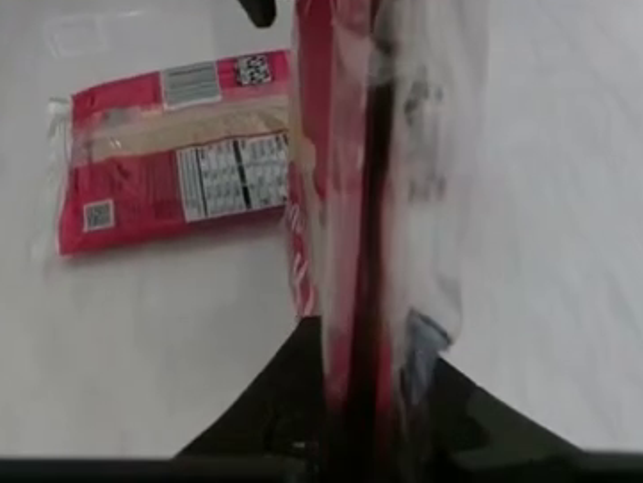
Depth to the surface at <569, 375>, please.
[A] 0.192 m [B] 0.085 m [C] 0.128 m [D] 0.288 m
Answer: A
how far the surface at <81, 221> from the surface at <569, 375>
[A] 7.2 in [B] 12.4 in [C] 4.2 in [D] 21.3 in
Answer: A
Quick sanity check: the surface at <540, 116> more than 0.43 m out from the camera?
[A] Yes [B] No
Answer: B
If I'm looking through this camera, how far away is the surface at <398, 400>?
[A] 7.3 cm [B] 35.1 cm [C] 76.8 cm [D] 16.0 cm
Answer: A
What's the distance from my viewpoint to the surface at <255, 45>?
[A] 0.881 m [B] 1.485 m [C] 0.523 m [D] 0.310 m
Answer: D
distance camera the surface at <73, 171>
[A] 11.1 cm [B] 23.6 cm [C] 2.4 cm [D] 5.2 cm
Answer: B
